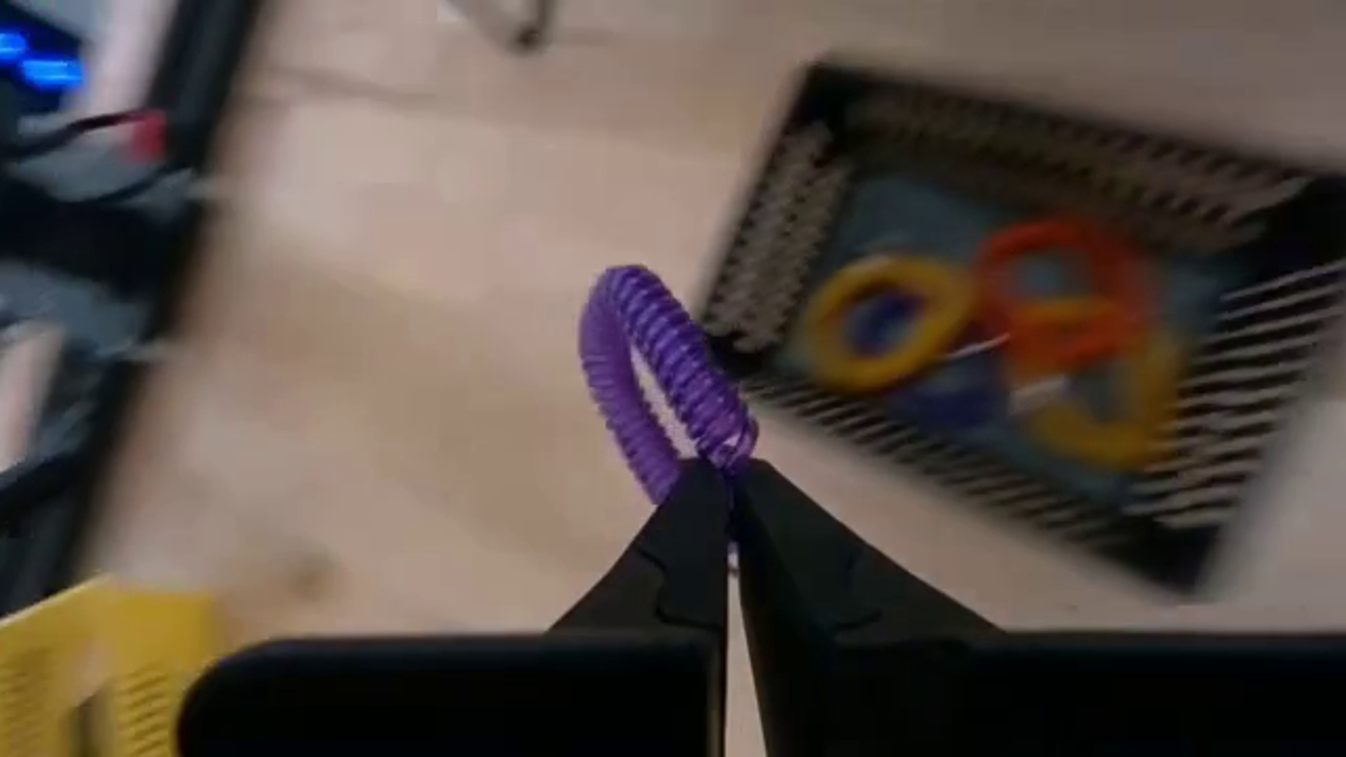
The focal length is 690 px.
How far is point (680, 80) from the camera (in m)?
0.306
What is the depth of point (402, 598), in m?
0.327
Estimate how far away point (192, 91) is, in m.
0.431
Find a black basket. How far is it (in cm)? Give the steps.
Position in the image: (1208, 200)
Edge pixels: (762, 170), (1291, 398)
Size in pixels = sqrt((1291 - 762)**2 + (398 - 170)**2) = 576 px
Actual size ~ 16.7 cm
Depth = focal length * actual size / size in pixels = 690 * 16.7 / 576 = 20.0 cm
